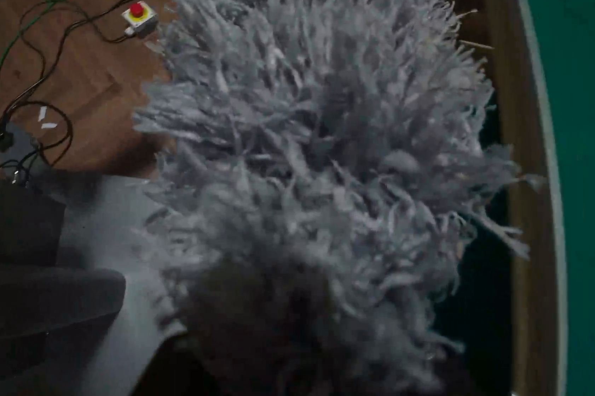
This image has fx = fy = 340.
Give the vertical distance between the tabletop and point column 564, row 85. 0.0 centimeters
